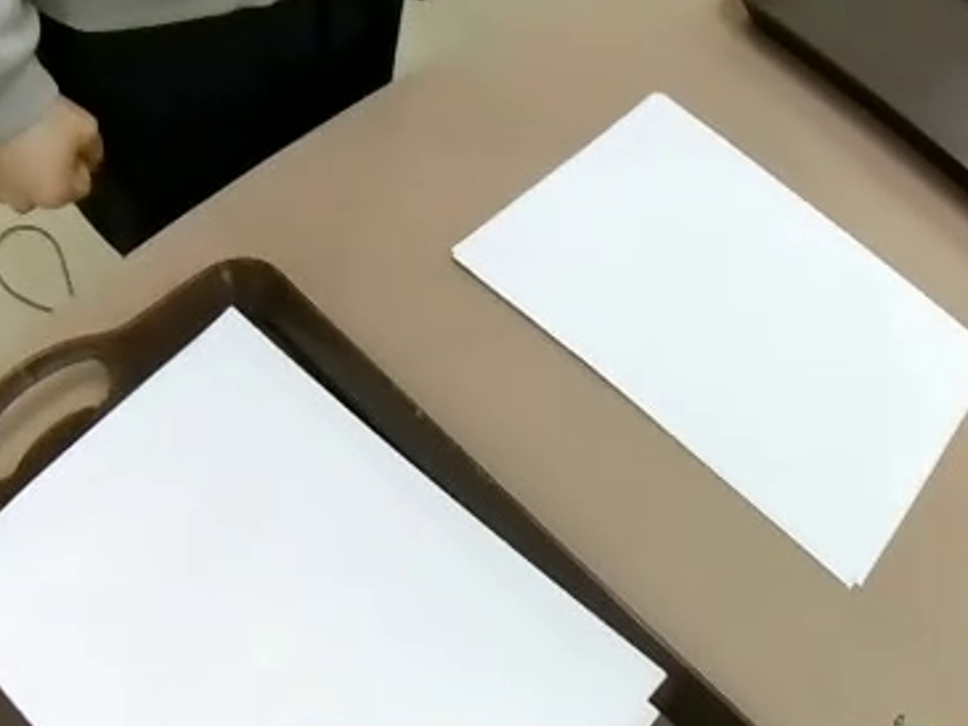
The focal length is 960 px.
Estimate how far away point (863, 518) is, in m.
0.530
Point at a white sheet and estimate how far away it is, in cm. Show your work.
Position in the image: (759, 335)
Endpoints: (558, 167), (927, 474)
Apparent size = √((927 − 558)² + (474 − 167)²) = 480 px
Physical size ≈ 29.6 cm
Depth = focal length × physical size / apparent size = 960 × 29.6 / 480 = 59.2 cm
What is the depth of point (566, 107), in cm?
60.8
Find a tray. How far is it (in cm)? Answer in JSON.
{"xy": [889, 11], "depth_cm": 73.8}
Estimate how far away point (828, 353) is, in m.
0.572
